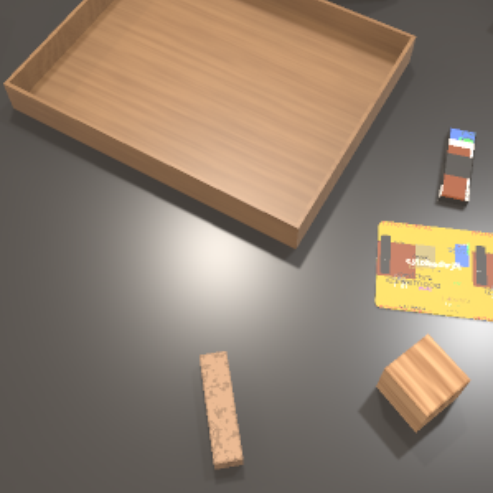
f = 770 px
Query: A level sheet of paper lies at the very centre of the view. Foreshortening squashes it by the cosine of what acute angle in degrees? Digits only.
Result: 28
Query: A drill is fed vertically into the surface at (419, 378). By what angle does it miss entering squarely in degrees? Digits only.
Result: 0
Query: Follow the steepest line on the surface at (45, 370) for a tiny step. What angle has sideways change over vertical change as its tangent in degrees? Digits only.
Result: 90
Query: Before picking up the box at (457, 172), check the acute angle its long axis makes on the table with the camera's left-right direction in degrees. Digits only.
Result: 76
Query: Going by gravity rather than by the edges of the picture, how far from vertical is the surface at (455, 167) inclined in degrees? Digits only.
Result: 90
